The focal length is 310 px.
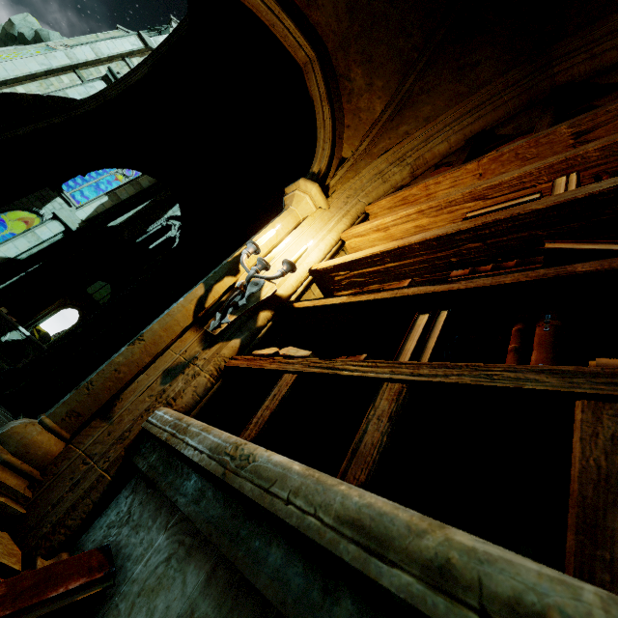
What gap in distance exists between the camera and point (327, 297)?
2.01m

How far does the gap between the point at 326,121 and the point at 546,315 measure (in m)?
3.44

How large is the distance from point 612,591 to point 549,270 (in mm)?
944

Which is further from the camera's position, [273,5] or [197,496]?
[273,5]

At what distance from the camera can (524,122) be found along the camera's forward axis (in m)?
3.34

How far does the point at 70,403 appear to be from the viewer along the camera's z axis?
1776 mm

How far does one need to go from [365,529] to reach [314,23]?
4.86 meters

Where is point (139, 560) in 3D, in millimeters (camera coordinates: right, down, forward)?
(-644, 956, 1174)

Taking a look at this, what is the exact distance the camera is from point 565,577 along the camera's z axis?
475mm

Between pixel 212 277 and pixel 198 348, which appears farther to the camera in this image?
pixel 212 277

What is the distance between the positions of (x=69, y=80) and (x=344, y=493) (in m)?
26.6

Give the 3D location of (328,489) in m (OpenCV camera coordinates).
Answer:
(0.05, 0.46, 0.79)

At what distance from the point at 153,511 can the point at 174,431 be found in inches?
13.0

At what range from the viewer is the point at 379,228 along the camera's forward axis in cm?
272

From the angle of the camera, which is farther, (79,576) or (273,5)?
(273,5)

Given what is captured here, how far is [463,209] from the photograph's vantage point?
2223 millimetres

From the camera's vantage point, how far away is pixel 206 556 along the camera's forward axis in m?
1.03

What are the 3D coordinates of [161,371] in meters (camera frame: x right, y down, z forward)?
(-0.94, 0.40, 1.97)

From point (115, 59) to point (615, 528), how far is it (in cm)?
2889

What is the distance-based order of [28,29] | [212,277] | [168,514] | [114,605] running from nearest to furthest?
1. [114,605]
2. [168,514]
3. [212,277]
4. [28,29]

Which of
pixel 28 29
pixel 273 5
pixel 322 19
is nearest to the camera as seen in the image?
pixel 273 5

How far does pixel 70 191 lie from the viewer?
18062 mm

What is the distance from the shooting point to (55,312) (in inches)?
1228
